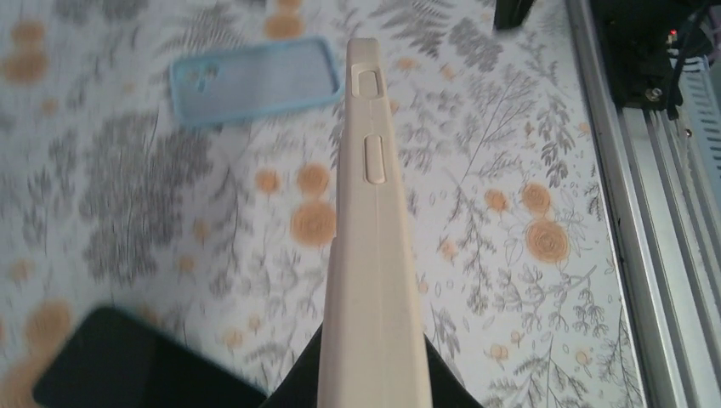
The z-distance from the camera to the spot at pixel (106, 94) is 13.1 inches.
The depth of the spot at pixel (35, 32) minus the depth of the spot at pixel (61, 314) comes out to 3.3 inches.
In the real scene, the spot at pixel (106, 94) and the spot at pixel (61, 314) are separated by 7.6 inches, point to point.
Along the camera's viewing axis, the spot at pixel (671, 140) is 14.5 inches out.
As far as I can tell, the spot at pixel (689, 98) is 15.5 inches from the camera.
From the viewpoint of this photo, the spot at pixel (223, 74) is 13.9 inches away.
